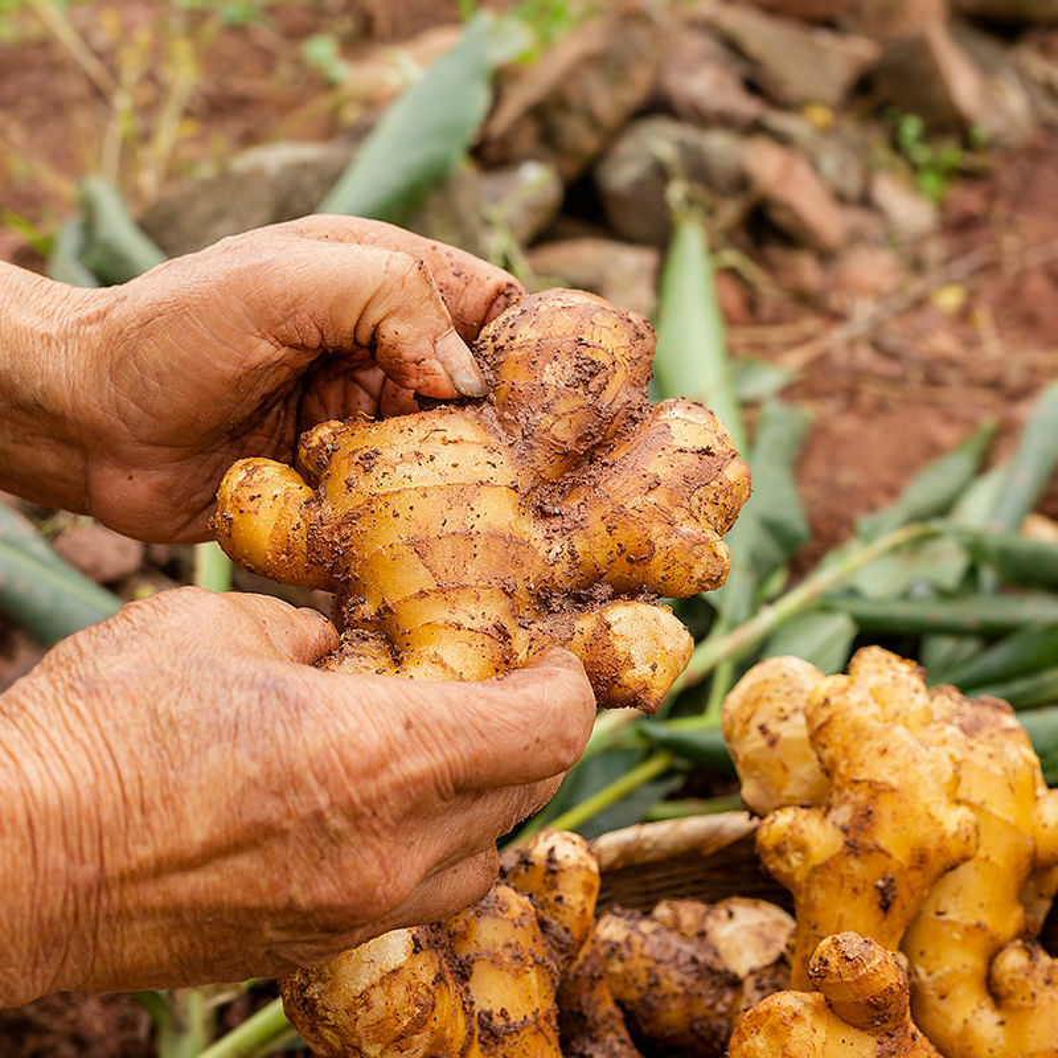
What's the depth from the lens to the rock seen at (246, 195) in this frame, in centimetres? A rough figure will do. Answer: ~85 cm
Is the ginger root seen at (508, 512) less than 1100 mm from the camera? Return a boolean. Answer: true
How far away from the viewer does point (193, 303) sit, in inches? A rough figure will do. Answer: ~18 in
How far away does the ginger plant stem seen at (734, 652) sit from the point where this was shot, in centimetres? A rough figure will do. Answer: ~67 cm
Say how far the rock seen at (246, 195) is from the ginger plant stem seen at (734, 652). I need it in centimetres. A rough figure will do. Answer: ~35 cm
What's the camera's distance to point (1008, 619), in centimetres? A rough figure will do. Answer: ~65 cm
